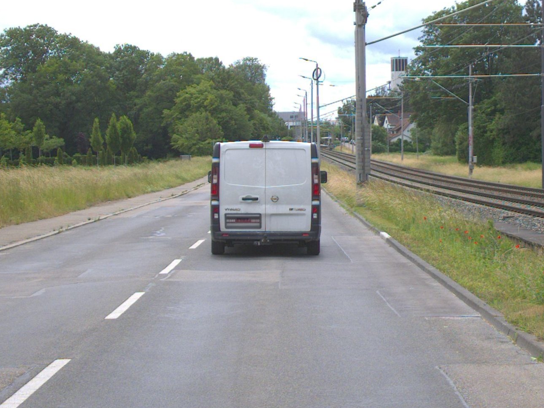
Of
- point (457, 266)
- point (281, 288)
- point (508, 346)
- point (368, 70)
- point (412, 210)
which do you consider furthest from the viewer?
point (368, 70)

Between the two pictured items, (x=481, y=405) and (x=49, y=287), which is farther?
(x=49, y=287)

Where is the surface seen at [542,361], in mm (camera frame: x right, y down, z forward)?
(2123, 1232, 11303)

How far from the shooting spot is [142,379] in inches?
418

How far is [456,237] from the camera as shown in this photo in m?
26.2

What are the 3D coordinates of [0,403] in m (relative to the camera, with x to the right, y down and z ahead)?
(-1.77, 1.29, 9.46)

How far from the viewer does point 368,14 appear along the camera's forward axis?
4631 centimetres

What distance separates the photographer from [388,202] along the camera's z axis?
1514 inches

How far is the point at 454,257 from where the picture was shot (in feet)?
74.3

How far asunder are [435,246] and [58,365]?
14977 mm

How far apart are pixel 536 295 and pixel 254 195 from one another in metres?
8.37

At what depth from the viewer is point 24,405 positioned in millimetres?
9379

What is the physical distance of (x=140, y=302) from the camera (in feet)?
53.5

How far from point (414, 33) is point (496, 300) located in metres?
32.0

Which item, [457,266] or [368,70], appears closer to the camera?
[457,266]

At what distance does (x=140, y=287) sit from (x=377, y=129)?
2873 centimetres

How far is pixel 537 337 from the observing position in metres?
12.3

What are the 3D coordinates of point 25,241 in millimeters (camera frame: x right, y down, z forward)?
(-5213, 775, 30607)

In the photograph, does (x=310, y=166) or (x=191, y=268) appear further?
(x=310, y=166)

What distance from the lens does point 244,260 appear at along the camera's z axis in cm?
2361

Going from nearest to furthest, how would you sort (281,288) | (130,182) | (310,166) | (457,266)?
(281,288), (457,266), (310,166), (130,182)

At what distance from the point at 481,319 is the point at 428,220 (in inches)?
661

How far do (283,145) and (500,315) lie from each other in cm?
949
